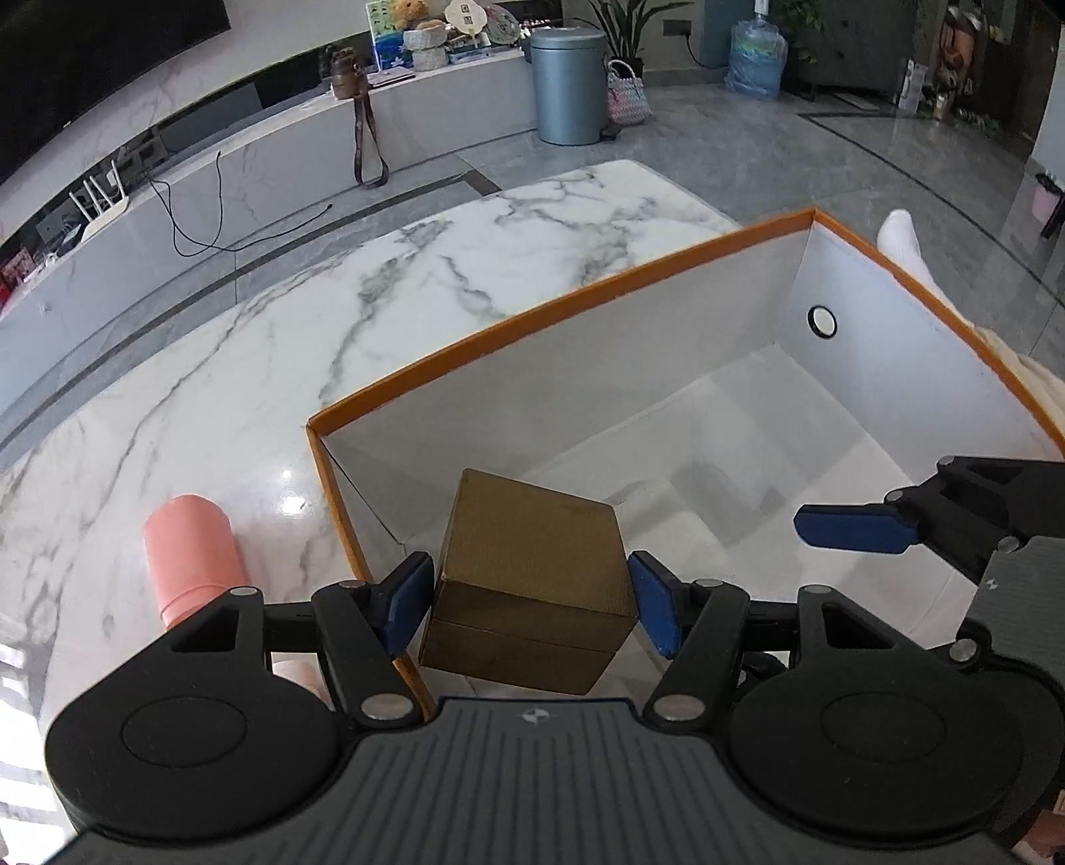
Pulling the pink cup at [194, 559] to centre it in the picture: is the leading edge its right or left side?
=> Right
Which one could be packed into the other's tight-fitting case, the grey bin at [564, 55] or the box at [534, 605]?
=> The box
